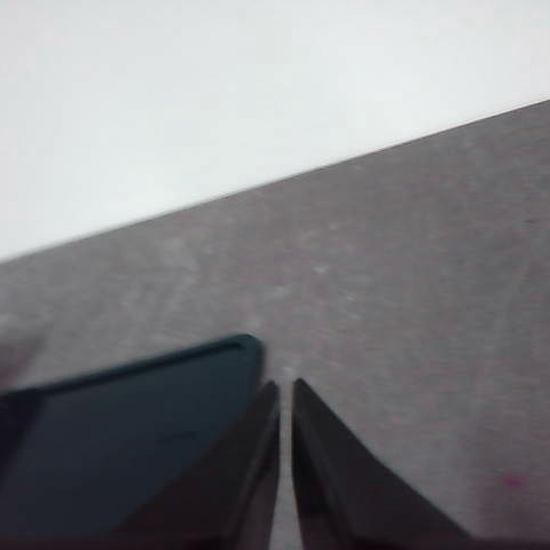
Input: Along the approach direction, how far is the black plate at pixel (109, 453) past the fingertips?
Output: 18.8 centimeters
Input: What two moves in the plane normal to the approach direction would put the TCP in line with the black plate at pixel (109, 453)?
Output: 12.1 centimeters left / 17.5 centimeters down
